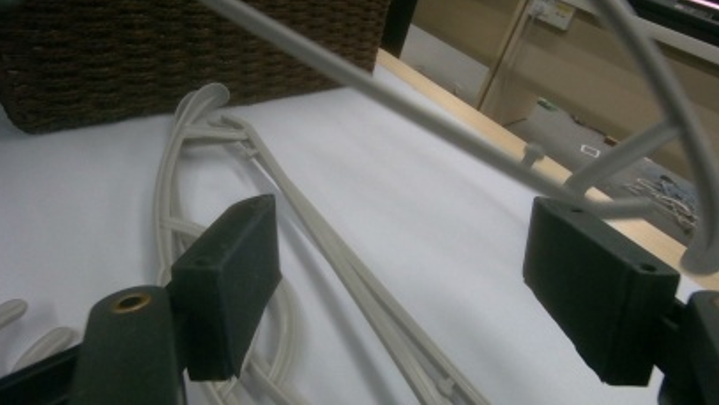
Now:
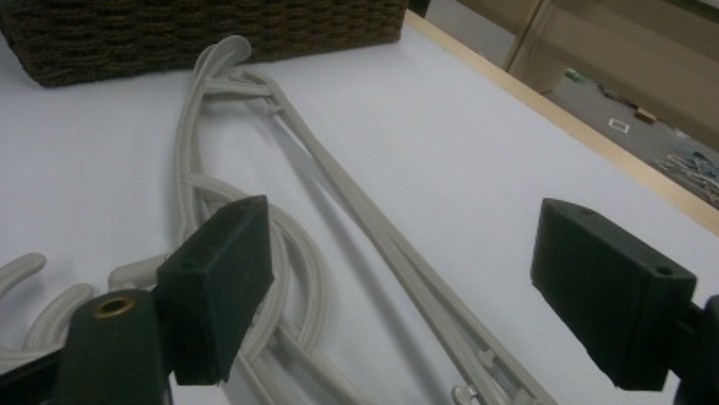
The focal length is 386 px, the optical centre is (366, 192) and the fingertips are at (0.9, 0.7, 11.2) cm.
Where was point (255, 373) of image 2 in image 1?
out of view
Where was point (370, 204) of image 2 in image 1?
[340, 241]
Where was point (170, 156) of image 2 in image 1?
[149, 200]
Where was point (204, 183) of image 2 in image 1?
[182, 226]
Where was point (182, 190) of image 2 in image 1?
[161, 233]
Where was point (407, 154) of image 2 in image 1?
[377, 192]
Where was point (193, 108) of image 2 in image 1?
[173, 153]
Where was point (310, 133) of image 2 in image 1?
[284, 176]
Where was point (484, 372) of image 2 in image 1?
[443, 399]
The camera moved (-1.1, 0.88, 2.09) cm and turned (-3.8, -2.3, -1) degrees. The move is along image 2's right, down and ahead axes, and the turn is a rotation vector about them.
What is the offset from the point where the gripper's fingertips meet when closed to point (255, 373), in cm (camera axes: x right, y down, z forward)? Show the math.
In image 1: out of view, so can't triangulate
Estimated depth ≈ 17.5 cm
Right of the camera = (x - centre x) * depth / focal length = (255 - 366) * 17.5 / 386 = -5.0 cm
Down from the camera = (y - centre y) * depth / focal length = (373 - 192) * 17.5 / 386 = 8.2 cm
Offset = (right, down, depth) - fingertips = (-5.0, 8.2, 17.5) - (0.9, 0.7, 11.2) = (-5.9, 7.5, 6.3) cm
Would closing now pinch that exact spot? no
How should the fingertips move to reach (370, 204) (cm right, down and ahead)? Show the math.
In image 1: (340, 241)
Lens distortion: small
With the camera's turn undone = (340, 241) rotated by (3.8, 2.3, 1) degrees = (355, 215)
Shift in x = 355 - 370 = -15 px
Pixels from centre = 355 - 366 = -11 px
Depth = (focal length * move right - pixels from centre * move ahead) / shift = (386 * (-1.1) - (-11) * 2.09) / (-15) = (-424.6 - (-22.99)) / (-15) = -401.61 / (-15) = 26.8 cm
Right of the camera = (x - centre x) * depth / focal length = (370 - 366) * 26.8 / 386 = 0.3 cm
Down from the camera = (y - centre y) * depth / focal length = (204 - 192) * 26.8 / 386 = 0.8 cm
Offset = (right, down, depth) - fingertips = (0.3, 0.8, 26.8) - (0.9, 0.7, 11.2) = (-0.6, 0.1, 15.6) cm
Would closing now pinch that exact spot? no
